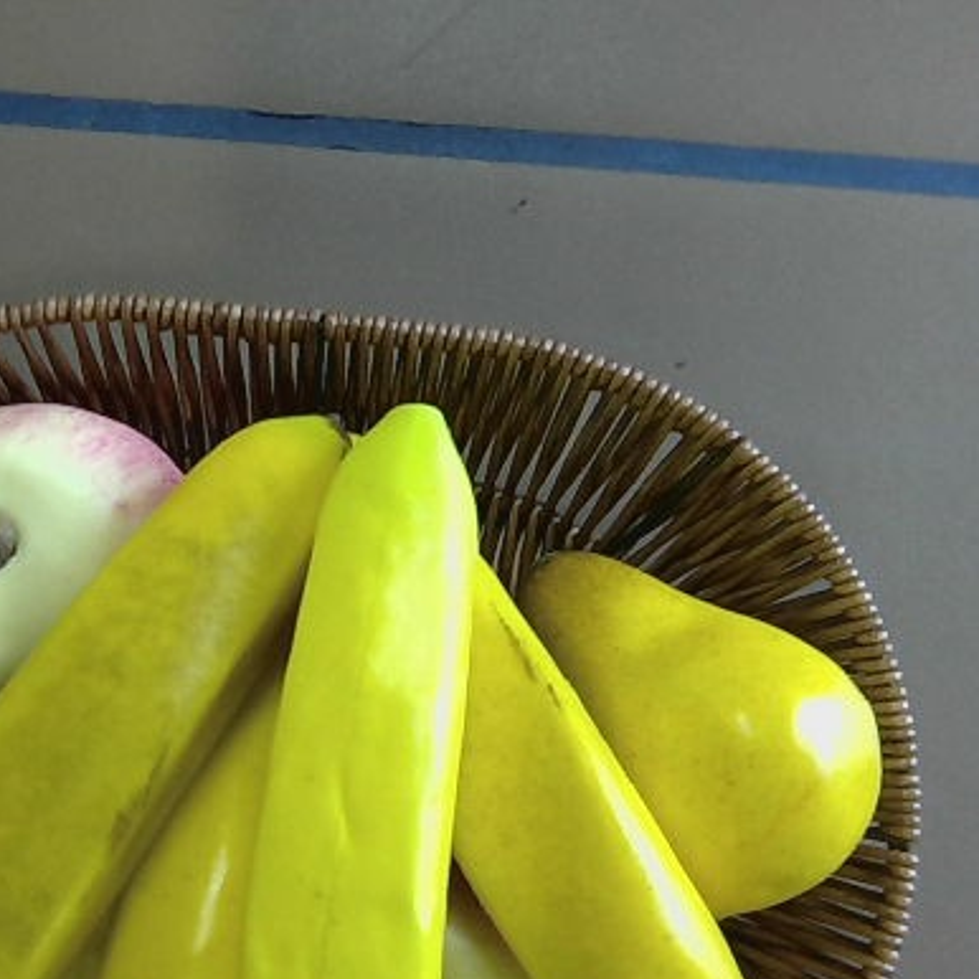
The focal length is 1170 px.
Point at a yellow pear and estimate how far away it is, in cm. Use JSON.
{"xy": [739, 731], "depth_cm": 24.4}
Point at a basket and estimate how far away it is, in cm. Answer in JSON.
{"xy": [587, 452], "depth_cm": 30.6}
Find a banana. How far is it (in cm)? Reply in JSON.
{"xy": [51, 800], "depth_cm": 22.6}
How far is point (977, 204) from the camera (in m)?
0.33
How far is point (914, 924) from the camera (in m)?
0.32
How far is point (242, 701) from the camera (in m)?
0.24
